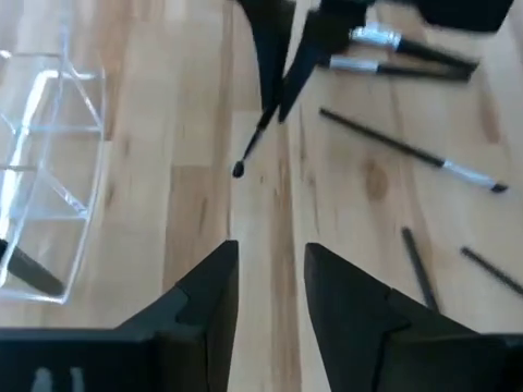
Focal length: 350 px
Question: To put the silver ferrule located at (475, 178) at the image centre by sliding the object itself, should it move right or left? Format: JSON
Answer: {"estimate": "left"}

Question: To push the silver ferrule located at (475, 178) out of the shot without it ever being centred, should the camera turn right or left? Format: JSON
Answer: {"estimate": "left"}

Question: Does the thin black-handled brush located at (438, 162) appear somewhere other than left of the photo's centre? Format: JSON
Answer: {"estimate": "yes"}

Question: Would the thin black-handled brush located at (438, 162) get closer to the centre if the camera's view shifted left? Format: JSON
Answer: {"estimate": "no"}

